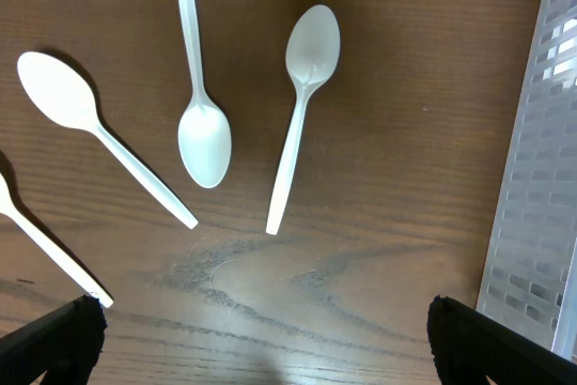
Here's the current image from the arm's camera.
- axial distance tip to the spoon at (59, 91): 0.183 metres
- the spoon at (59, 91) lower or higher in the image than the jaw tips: higher
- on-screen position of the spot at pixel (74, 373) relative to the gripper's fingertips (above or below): below
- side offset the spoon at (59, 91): 0.146 metres to the left
